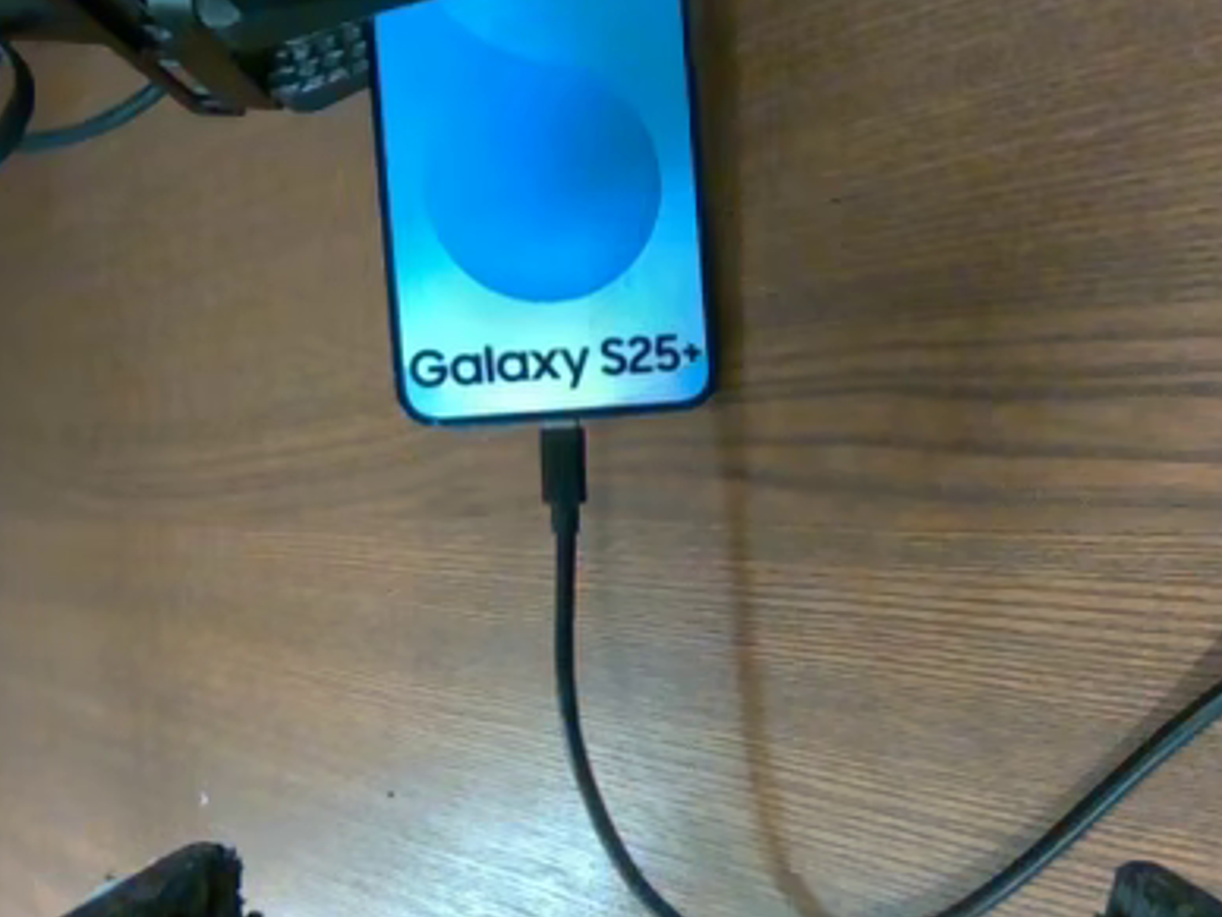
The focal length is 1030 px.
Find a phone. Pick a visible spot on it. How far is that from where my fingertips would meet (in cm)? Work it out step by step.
Where the fingertips would meet: pixel (678, 904), depth ≈ 9.5 cm
Phone: pixel (552, 316), depth ≈ 23.8 cm
Ahead = object depth - fingertip depth = 23.8 - 9.5 = 14.3 cm
Right of the fingertips ≈ -3.0 cm
Down from the fingertips ≈ -8.4 cm
Distance = sqrt(ahead^2 + right^2 + down^2) = sqrt(14.3^2 + (-3.0)^2 + (-8.4)^2) = 16.9 cm
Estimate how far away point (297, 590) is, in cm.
38.6
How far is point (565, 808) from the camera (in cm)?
29.5
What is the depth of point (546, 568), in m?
0.297
